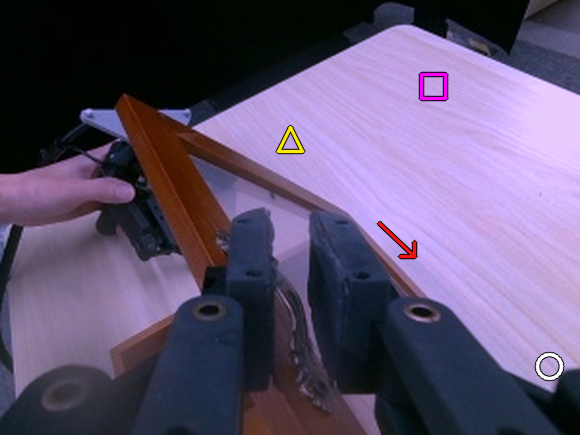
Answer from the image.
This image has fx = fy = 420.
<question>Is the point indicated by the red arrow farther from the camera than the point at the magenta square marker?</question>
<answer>No</answer>
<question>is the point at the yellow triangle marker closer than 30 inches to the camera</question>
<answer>Yes</answer>
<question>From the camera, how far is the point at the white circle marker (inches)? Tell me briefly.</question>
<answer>11.4 inches from the camera.</answer>
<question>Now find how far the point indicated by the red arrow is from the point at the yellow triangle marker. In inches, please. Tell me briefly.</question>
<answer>Best guess: 8.1 inches.</answer>
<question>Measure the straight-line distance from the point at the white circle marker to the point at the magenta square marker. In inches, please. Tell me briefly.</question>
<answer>I get 13.1 inches.</answer>
